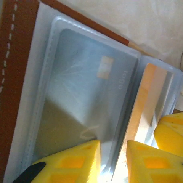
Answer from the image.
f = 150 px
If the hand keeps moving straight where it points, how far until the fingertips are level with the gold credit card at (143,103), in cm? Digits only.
2.1

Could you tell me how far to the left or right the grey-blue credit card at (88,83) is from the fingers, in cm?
left: 1.2

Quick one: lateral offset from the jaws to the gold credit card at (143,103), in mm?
right: 21

